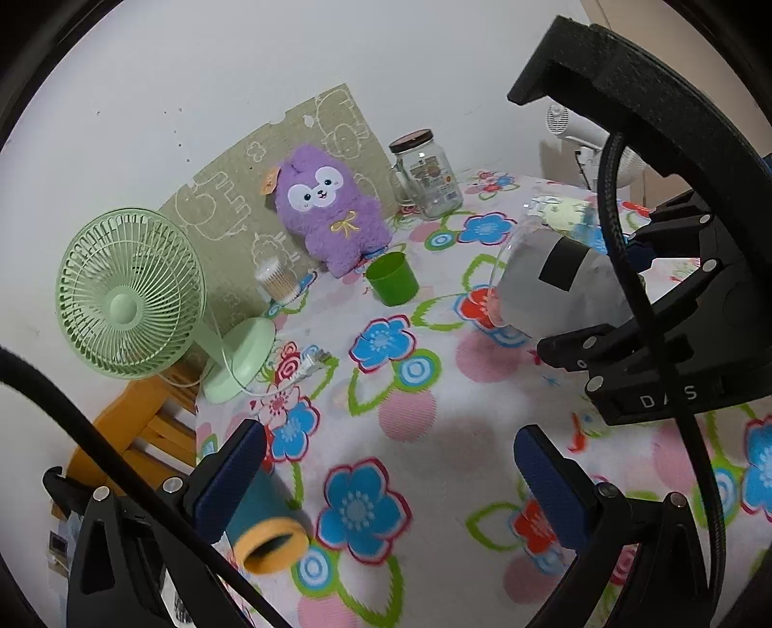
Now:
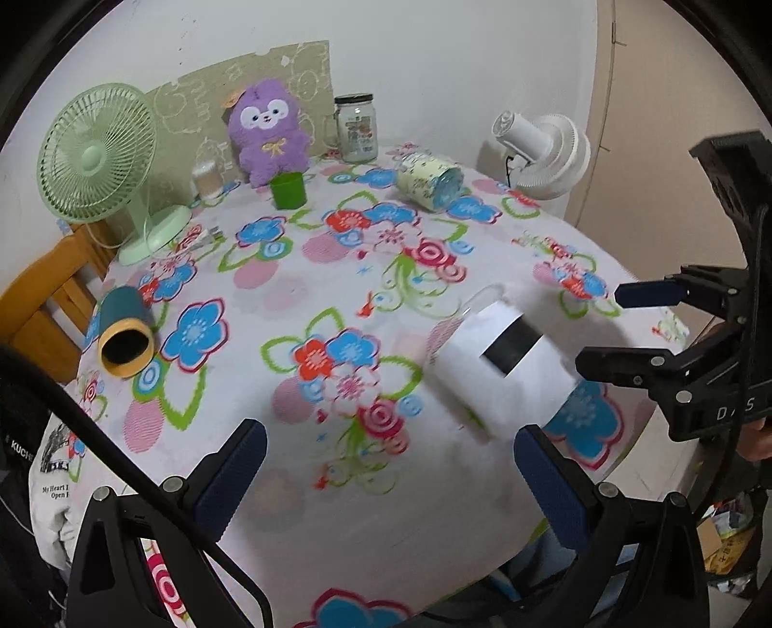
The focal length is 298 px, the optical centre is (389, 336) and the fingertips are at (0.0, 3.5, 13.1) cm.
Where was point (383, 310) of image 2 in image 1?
[597, 436]
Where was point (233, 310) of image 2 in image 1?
[401, 475]
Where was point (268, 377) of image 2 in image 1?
[488, 558]
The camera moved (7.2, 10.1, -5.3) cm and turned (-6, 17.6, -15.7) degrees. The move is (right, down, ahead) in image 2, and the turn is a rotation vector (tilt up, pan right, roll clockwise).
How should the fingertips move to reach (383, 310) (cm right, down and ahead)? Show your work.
In image 1: (597, 436)
Lens distortion: too large to triangulate
Depth by eye: about 25.4 cm
Right of the camera = (x - centre x) * depth / focal length = (383 - 389) * 25.4 / 298 = -0.5 cm
Down from the camera = (y - centre y) * depth / focal length = (310 - 336) * 25.4 / 298 = -2.2 cm
Offset = (right, down, depth) - fingertips = (-0.5, -2.2, 25.4) - (0.0, 3.5, 13.1) = (-0.5, -5.7, 12.3) cm
Would closing now pinch that exact spot? no
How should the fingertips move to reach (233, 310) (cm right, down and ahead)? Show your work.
In image 1: (401, 475)
Lens distortion: too large to triangulate
Depth by eye: about 26.5 cm
Right of the camera: about -15.4 cm
Down from the camera: about -2.6 cm
Offset = (right, down, depth) - fingertips = (-15.4, -2.6, 26.5) - (0.0, 3.5, 13.1) = (-15.4, -6.1, 13.4) cm
Would closing now pinch that exact spot? no
